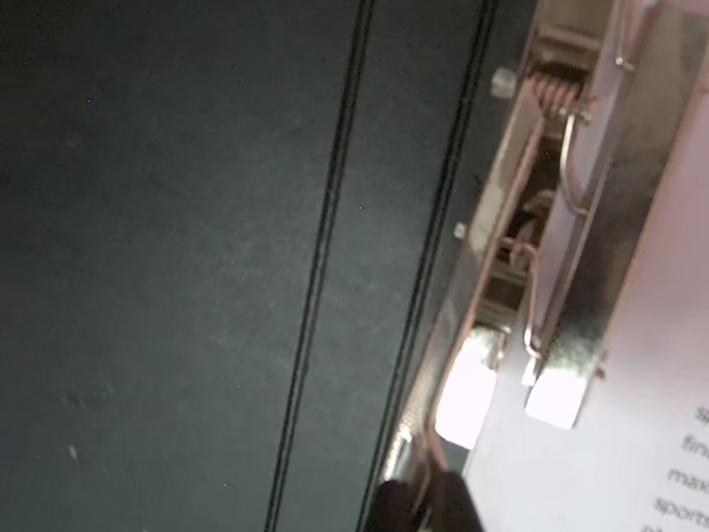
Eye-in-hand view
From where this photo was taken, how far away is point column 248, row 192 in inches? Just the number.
4.7
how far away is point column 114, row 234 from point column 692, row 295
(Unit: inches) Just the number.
4.3
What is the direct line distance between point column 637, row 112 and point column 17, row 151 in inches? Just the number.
4.6
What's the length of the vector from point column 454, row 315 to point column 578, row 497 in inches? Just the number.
1.6
